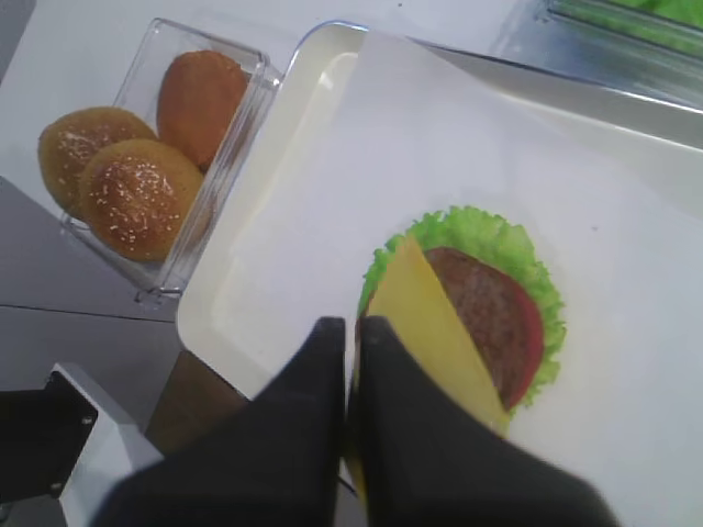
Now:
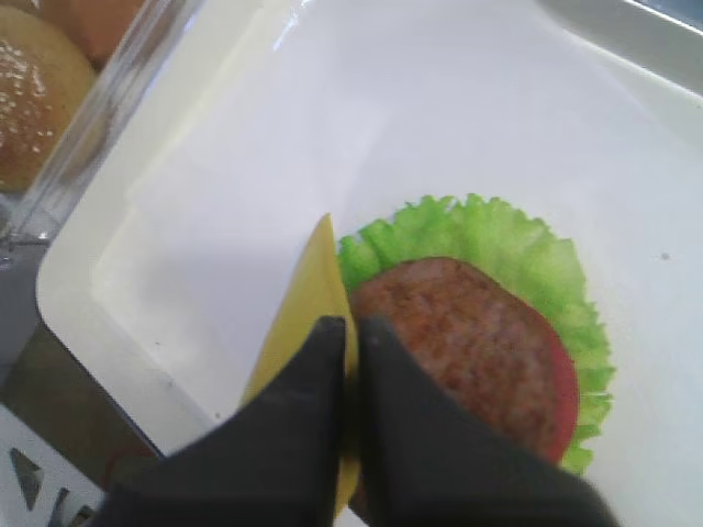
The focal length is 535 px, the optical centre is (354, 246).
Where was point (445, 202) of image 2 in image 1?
[437, 215]
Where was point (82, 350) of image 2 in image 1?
[210, 362]
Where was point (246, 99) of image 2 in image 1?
[303, 173]
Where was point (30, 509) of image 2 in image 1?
hidden
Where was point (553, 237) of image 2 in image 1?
[509, 225]
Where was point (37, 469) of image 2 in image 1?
hidden
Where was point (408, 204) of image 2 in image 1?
[415, 222]
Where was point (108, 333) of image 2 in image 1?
[226, 350]
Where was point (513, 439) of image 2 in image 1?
[495, 353]
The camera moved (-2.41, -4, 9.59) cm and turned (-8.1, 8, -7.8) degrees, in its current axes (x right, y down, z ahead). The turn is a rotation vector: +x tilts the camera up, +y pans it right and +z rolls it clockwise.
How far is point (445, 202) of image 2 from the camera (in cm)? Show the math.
Match in image 1: (437, 215)
Lens distortion: small
Corrected for the turn = (437, 215) rotated by (8.1, -8, 7.8) degrees = (371, 146)
Disparity in x = 371 - 445 = -74 px
Pixels from centre = 371 - 354 = 17 px
Depth = (focal length × move right - pixels from centre × move ahead) / disparity = (535 × (-2.41) - 17 × 9.59) / (-74) = (-1289.35 - 163.03) / (-74) = -1452.38 / (-74) = 19.6 cm
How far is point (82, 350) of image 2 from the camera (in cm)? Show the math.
Match in image 1: (210, 362)
Lens distortion: small
Corrected for the turn = (210, 362) rotated by (8.1, -8, 7.8) degrees = (120, 262)
Disparity in y = 262 - 350 = -88 px
Pixels from centre = 262 - 246 = 16 px
Depth = (focal length × move down - pixels from centre × move ahead) / disparity = (535 × (-4) - 16 × 9.59) / (-88) = (-2140 - 153.44) / (-88) = -2293.44 / (-88) = 26.1 cm
